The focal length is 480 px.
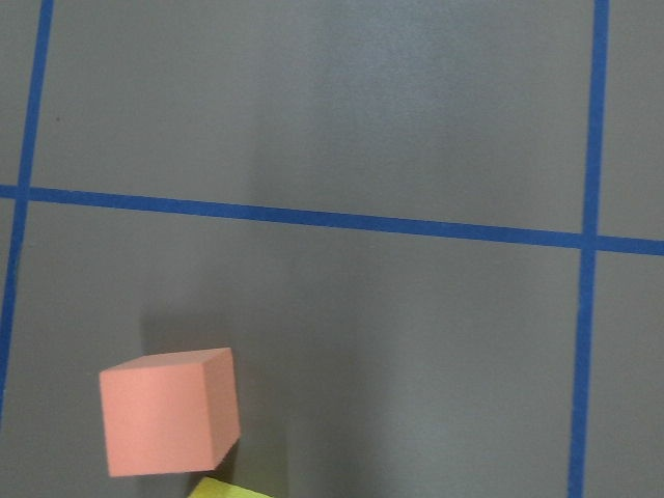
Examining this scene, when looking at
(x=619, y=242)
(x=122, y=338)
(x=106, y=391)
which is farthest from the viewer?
(x=122, y=338)

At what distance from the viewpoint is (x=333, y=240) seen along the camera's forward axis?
332mm

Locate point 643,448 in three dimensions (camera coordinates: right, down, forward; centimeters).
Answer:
(20.3, 13.1, 30.9)

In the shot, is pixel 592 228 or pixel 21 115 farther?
pixel 21 115

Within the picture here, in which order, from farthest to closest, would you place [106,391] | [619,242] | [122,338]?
1. [122,338]
2. [619,242]
3. [106,391]

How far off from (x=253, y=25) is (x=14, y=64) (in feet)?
0.604

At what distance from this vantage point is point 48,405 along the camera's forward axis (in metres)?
0.342

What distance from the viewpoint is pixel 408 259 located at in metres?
0.327

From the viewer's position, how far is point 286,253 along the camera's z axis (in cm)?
33.4

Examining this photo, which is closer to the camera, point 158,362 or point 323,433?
point 158,362

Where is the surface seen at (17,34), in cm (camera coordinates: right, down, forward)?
(-23.7, -16.0, 35.8)

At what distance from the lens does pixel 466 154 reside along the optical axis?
1.073 feet

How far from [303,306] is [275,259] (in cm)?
3.8

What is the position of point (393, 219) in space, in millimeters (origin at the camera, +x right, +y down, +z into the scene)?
(42, -19, 329)

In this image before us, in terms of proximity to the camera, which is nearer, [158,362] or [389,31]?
[158,362]

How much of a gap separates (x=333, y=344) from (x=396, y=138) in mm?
149

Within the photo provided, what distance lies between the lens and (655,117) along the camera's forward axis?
0.319 metres

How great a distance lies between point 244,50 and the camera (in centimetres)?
34.3

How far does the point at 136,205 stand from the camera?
0.344 metres

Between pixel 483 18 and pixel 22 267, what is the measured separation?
14.73 inches

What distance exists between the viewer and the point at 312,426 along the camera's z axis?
0.327 m

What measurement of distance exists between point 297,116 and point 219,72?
6.6 centimetres

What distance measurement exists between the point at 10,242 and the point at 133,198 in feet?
0.321
